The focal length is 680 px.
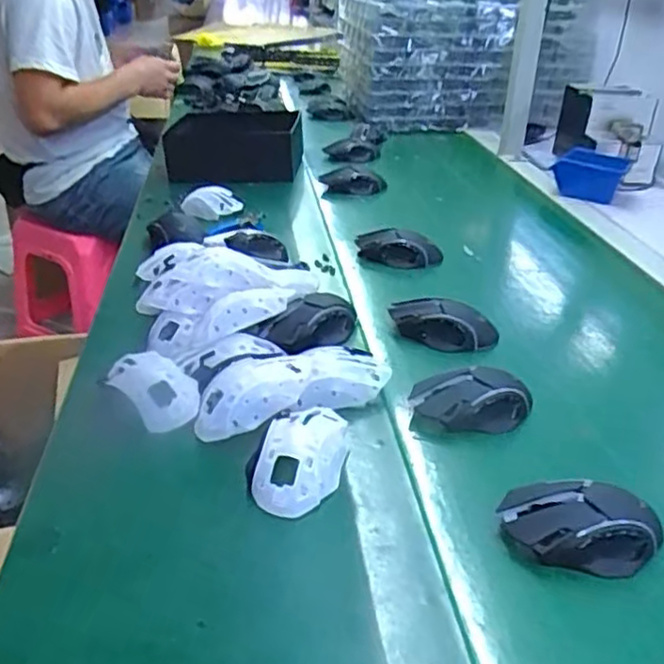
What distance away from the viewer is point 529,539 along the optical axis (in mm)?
469

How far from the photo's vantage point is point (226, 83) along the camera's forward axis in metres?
1.96

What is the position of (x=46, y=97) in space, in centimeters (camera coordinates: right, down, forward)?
(-59.5, -48.9, 141.3)

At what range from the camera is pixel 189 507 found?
0.52 meters

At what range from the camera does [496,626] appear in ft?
1.40

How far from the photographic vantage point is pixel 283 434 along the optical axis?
1.732 ft

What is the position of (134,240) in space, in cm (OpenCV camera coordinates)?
(-30.4, -14.2, 104.7)

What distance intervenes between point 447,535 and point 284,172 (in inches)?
31.77

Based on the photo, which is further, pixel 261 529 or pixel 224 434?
pixel 224 434

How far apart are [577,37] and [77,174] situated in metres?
1.21

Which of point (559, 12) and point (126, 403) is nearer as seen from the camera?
point (126, 403)

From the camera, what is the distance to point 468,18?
1522 millimetres

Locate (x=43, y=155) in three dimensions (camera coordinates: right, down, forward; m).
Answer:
(-0.655, -0.401, 1.541)

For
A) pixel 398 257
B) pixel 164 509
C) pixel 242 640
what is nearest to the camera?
pixel 242 640

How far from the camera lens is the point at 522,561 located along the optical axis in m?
0.47

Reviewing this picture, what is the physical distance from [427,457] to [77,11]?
4.513 feet

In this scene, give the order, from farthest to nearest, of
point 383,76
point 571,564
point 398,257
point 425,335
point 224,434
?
point 383,76
point 398,257
point 425,335
point 224,434
point 571,564

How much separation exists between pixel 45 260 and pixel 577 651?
1579 mm

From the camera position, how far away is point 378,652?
0.40 m

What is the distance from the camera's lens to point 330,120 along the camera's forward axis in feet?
5.62

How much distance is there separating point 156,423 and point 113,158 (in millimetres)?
1219

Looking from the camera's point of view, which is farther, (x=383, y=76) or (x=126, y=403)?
(x=383, y=76)

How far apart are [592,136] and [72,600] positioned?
114.7 cm
